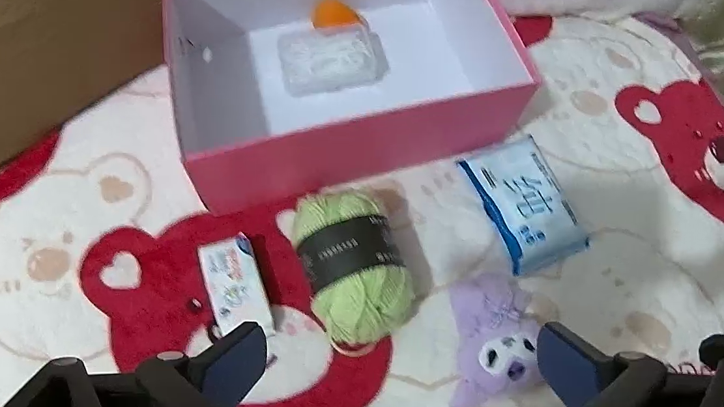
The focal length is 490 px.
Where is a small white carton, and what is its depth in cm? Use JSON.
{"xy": [237, 285], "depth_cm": 36.5}
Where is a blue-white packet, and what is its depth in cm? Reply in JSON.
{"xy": [524, 211], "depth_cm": 42.0}
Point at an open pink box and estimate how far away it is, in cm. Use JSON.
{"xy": [352, 153], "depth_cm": 38.0}
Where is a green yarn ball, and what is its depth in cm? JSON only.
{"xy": [355, 262], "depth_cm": 33.7}
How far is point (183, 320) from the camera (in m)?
0.363
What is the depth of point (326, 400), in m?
0.356
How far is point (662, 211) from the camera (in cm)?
45.9
